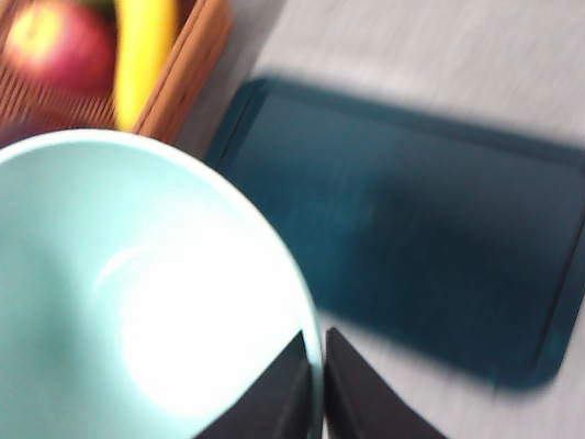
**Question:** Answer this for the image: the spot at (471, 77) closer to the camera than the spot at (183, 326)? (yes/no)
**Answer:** No.

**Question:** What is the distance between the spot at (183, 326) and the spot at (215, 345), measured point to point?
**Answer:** Approx. 1.3 cm.

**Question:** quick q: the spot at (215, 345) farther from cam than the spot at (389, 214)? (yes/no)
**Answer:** No.

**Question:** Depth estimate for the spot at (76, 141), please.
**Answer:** Approx. 12.8 cm.

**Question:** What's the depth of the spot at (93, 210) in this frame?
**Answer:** Approx. 15.9 cm.

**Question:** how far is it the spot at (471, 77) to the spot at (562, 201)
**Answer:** Approx. 10.4 cm.

